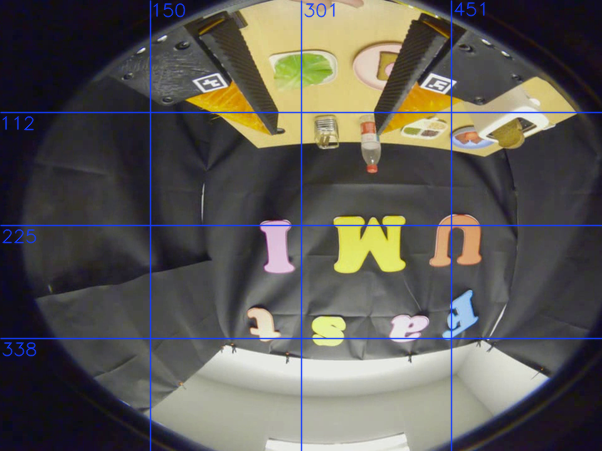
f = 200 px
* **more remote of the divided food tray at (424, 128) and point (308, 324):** point (308, 324)
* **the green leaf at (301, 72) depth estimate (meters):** 0.324
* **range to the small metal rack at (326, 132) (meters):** 0.590
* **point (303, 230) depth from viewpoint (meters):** 1.019
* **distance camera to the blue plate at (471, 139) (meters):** 0.491
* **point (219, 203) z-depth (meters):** 1.043
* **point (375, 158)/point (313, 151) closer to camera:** point (375, 158)
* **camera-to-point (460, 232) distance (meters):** 0.810
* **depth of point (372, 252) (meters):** 0.952
